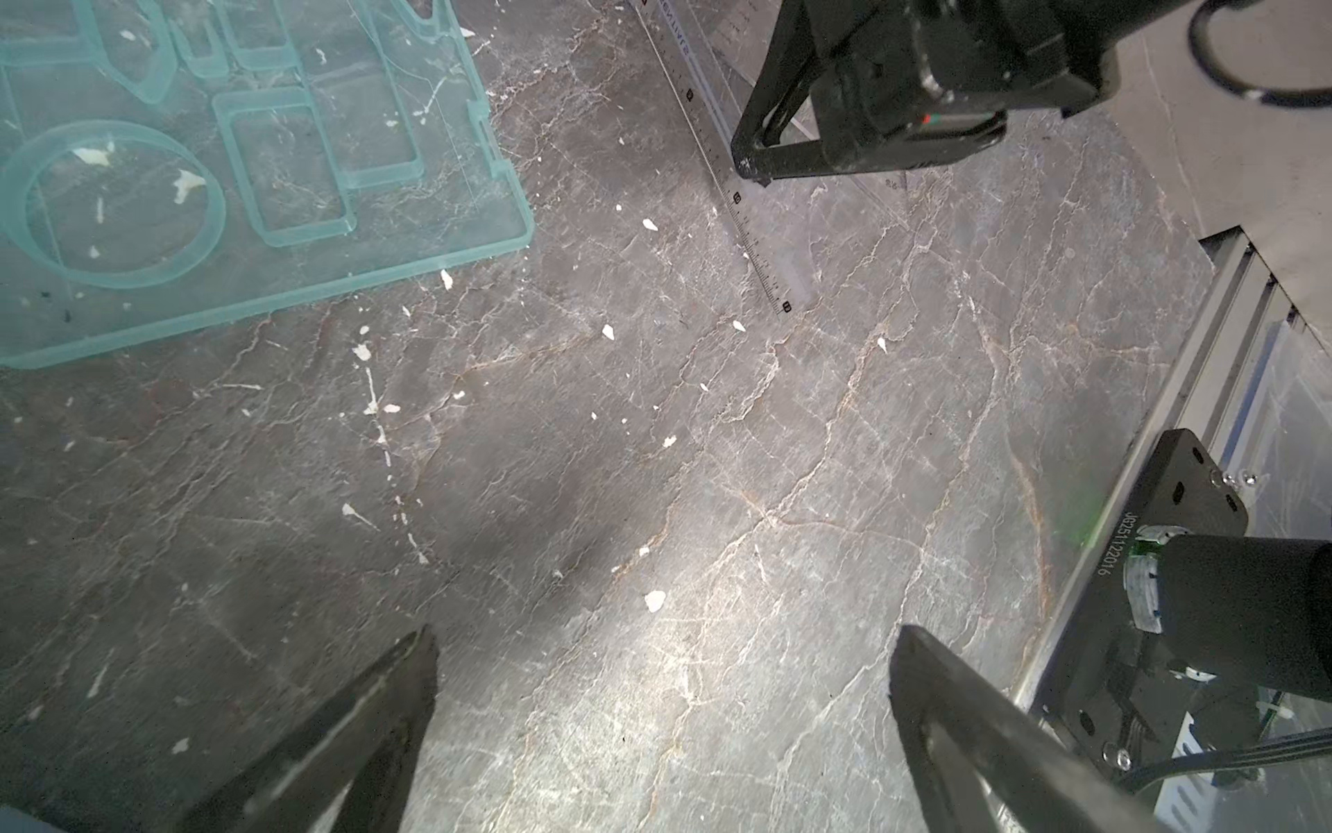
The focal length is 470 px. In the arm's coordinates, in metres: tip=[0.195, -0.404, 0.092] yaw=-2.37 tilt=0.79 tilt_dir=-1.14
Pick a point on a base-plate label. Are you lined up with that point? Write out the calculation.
Base-plate label: at (1119, 543)
Where the gripper would land, going straight down: (595, 608)
Offset right in the image ≈ 0.282 m
Offset up in the image ≈ 0.019 m
Image right, in the arm's axes = (cos(yaw), sin(yaw)) = (cos(-2.37), sin(-2.37)) = (-0.717, -0.697)
Image up, in the arm's axes = (-sin(yaw), cos(yaw)) = (0.697, -0.717)
Move = offset right × image right + offset up × image up = 0.282 × (-0.717, -0.697) + 0.019 × (0.697, -0.717) = (-0.189, -0.210) m
Target = tip + move = (0.195, -0.404) + (-0.189, -0.210) = (0.006, -0.614) m
Length of the move = √((-0.189)² + (-0.210)²) = 0.283 m
Lined up (within 0.02 m)? 0.283 ≥ 0.02, so no
